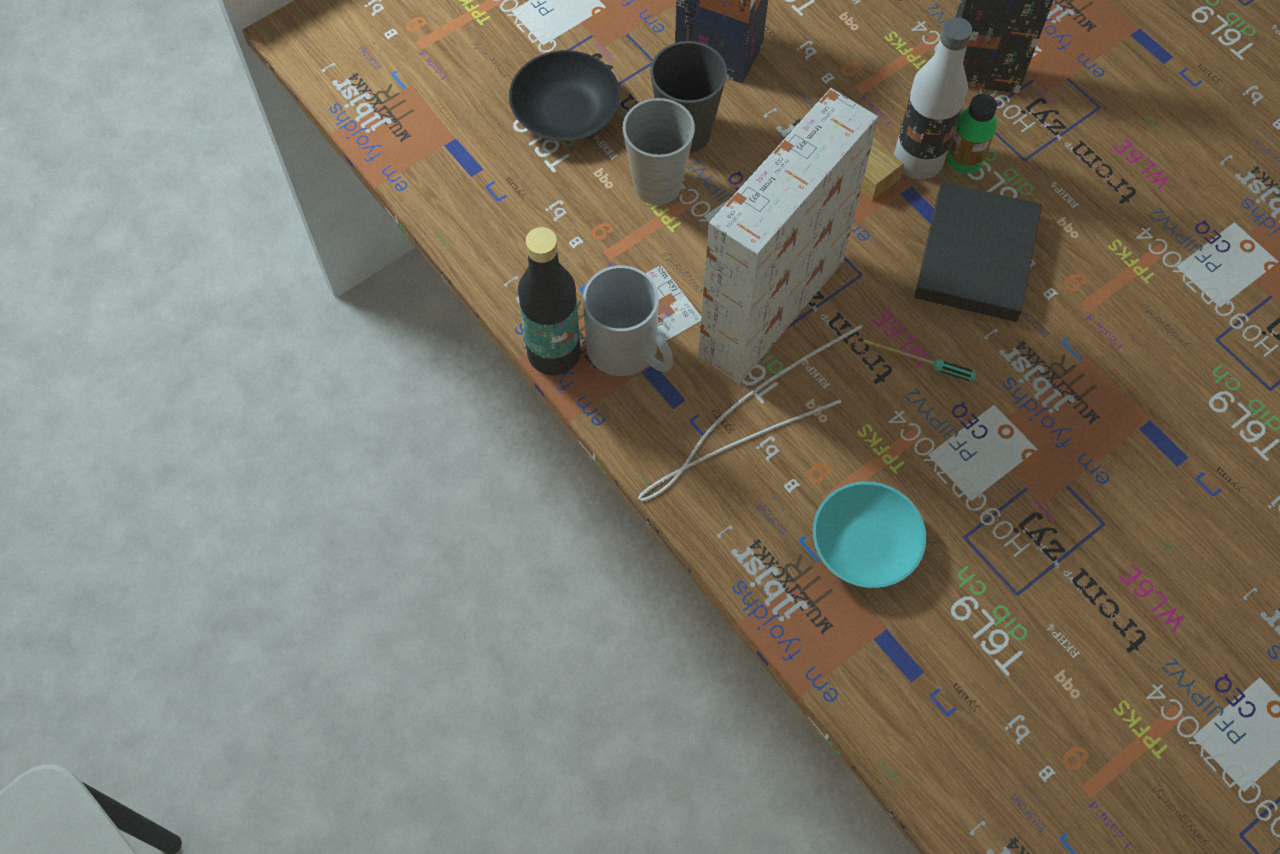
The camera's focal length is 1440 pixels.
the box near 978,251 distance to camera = 1.64 m.
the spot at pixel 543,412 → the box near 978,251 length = 0.88 m.
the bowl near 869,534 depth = 1.51 m.
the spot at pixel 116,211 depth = 2.47 m.
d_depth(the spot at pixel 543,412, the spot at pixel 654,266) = 0.65 m.
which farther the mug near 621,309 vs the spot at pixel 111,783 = The spot at pixel 111,783.
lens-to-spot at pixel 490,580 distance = 2.19 m.
